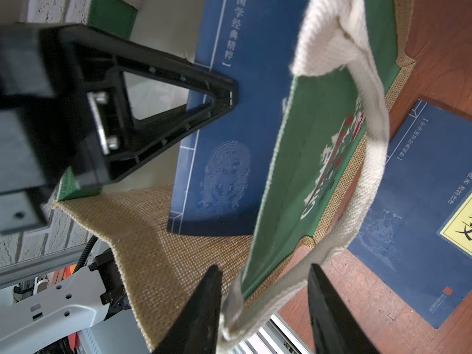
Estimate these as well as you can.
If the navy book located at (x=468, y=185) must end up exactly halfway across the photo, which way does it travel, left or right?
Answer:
Left
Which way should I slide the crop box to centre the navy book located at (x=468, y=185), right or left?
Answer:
Right
